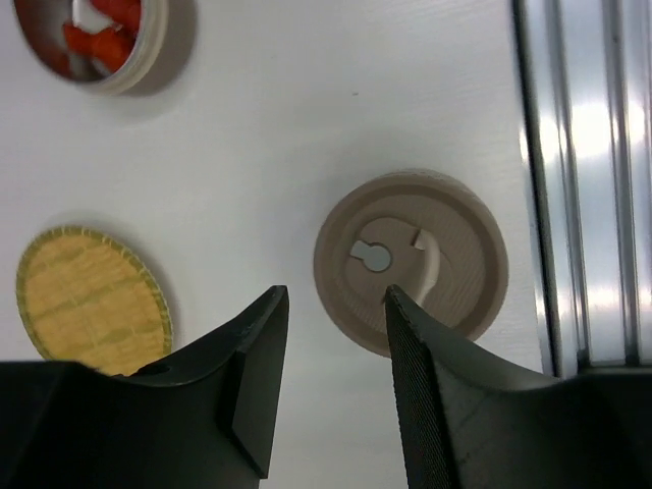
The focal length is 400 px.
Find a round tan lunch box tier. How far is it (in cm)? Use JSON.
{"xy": [426, 201], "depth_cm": 22.9}
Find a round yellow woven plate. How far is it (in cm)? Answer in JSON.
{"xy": [92, 305], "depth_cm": 38.7}
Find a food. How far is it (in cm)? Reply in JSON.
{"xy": [109, 46], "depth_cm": 27.8}
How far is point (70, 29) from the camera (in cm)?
29.3
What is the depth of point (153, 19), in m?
0.252
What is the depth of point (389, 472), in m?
0.355
